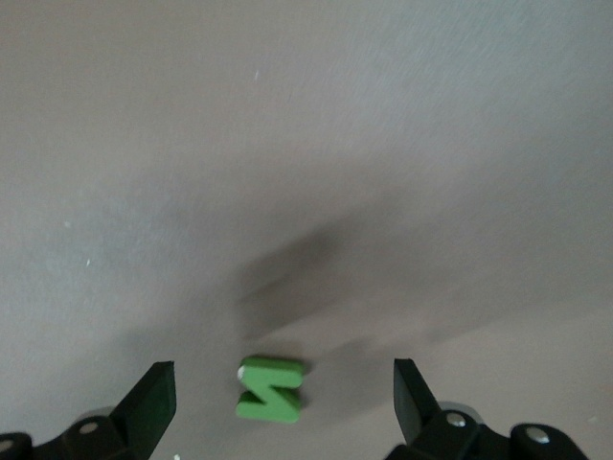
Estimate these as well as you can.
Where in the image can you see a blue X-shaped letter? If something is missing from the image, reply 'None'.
None
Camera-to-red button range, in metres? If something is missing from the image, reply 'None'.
None
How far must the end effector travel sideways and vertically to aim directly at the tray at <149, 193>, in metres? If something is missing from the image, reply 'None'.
None
